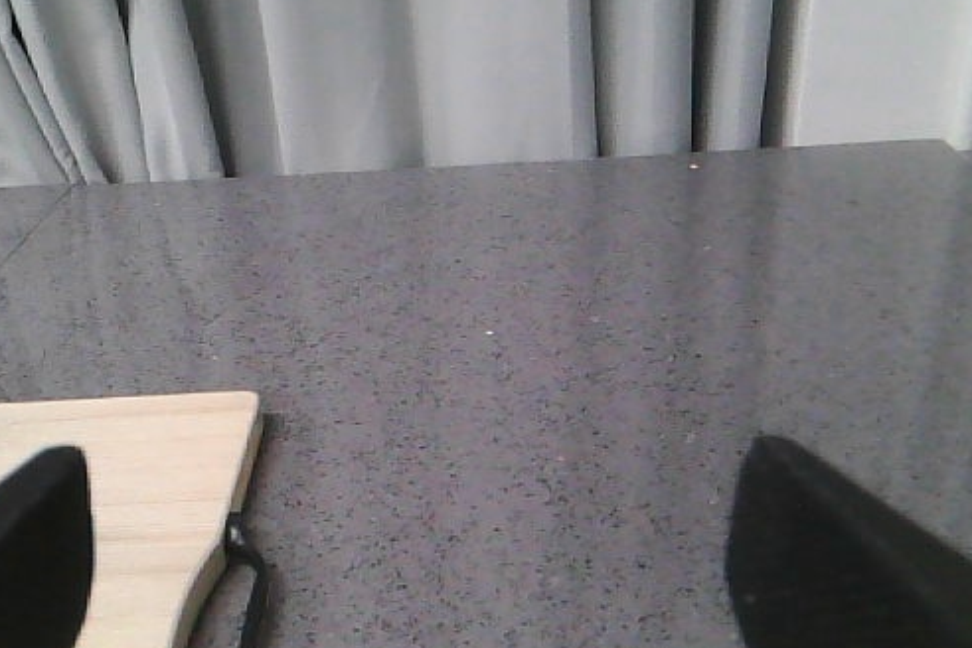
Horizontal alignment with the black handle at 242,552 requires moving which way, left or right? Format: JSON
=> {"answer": "left"}
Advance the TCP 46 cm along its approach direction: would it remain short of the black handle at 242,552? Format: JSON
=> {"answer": false}
